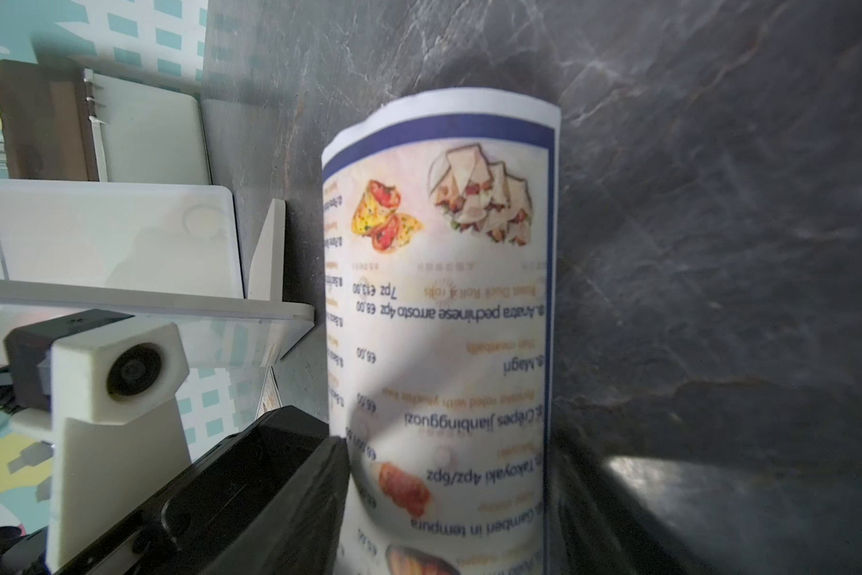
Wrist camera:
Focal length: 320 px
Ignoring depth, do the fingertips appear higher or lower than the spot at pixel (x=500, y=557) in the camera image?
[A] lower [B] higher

B

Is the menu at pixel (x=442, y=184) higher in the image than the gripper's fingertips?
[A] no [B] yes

B

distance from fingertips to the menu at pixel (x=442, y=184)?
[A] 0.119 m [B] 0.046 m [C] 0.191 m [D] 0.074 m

D

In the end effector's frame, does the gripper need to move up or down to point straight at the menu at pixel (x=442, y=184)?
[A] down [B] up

B

